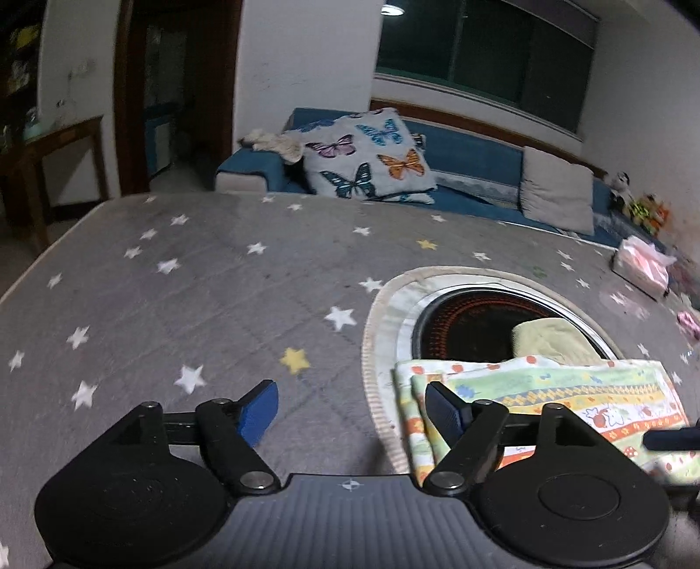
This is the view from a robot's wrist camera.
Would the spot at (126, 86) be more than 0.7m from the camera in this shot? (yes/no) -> yes
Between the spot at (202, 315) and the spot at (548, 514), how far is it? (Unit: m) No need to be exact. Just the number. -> 0.26
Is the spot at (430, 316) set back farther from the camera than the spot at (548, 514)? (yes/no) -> yes
